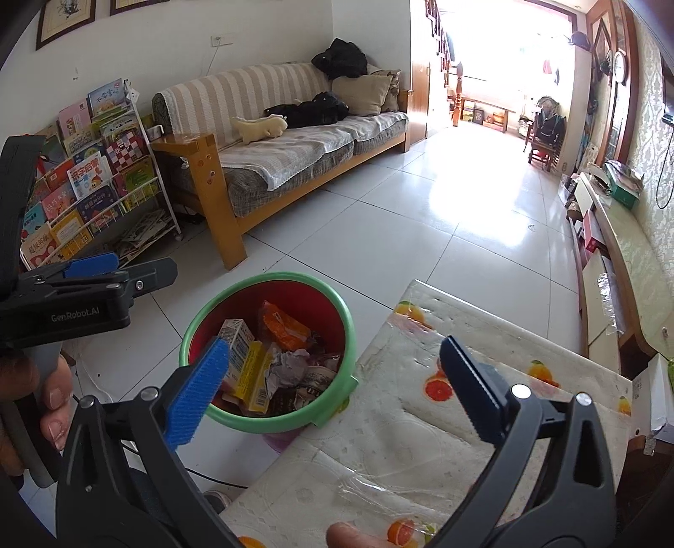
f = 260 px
Query: What's the distance to the table at (414, 428) from the camera position? Measure in meters. Tell me briefly. Not visible? Then just say n/a.
Result: Close to 0.252m.
